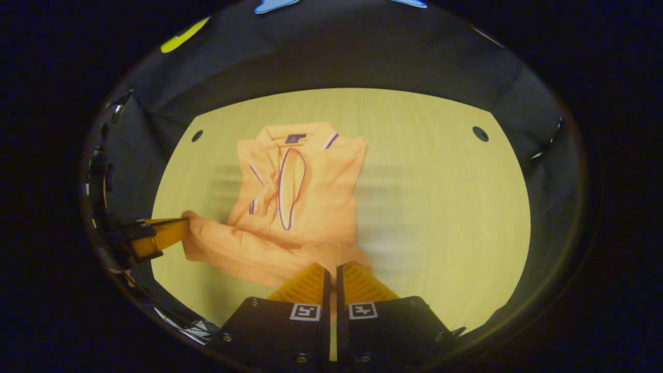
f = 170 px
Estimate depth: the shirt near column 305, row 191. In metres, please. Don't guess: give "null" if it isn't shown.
0.263
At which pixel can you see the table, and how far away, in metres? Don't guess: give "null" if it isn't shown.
column 440, row 207, 0.236 m
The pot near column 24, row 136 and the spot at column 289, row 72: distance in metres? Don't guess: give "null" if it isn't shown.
null
